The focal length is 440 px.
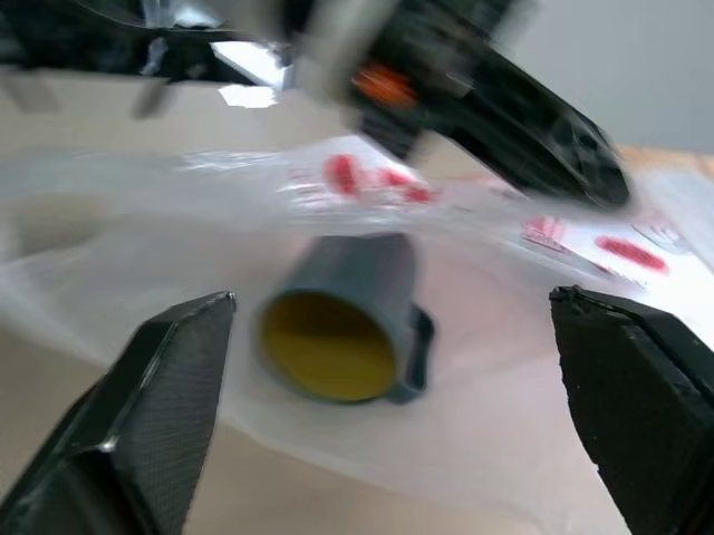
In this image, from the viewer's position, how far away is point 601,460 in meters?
0.078

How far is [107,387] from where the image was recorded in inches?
2.44

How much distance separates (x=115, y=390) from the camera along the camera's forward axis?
61 mm

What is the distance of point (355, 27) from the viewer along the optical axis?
0.425ft

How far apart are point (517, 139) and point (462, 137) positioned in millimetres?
18

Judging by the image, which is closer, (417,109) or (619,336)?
(619,336)

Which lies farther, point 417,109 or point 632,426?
point 417,109

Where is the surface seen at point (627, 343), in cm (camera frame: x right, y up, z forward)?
(4.5, -1.3, 7.1)

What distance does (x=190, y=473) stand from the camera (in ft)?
0.239

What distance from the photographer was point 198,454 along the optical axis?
77 millimetres

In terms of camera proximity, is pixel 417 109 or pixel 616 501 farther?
pixel 417 109

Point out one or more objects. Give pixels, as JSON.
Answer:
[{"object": "blue-grey mug", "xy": [340, 331]}]

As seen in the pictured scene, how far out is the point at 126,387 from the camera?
6.1cm

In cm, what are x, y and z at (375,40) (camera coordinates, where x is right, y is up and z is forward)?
(0.7, 6.8, 13.1)

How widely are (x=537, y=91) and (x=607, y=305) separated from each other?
8.8 cm

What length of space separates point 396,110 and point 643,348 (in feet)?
0.346

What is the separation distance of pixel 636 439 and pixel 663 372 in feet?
0.042

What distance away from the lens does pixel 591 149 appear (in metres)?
0.146
